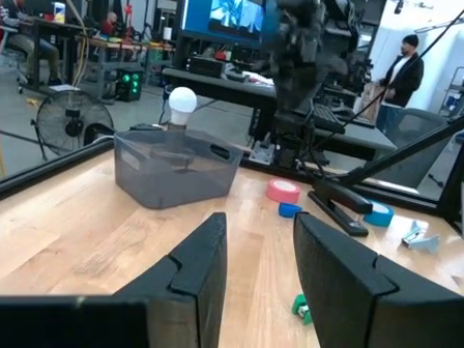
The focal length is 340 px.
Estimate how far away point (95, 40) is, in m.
3.739
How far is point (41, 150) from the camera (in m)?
2.647
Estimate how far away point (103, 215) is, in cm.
45.4
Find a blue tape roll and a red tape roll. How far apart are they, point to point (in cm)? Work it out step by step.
Blue tape roll: pixel (380, 219), depth: about 60.8 cm
Red tape roll: pixel (283, 192), depth: about 61.4 cm
Gap in the image plane: about 18.3 cm
Depth gap = 61.4 - 60.8 = 0.6 cm
Total distance = sqrt(gap in the image plane^2 + depth gap^2) = sqrt(18.3^2 + 0.6^2) = 18.3 cm
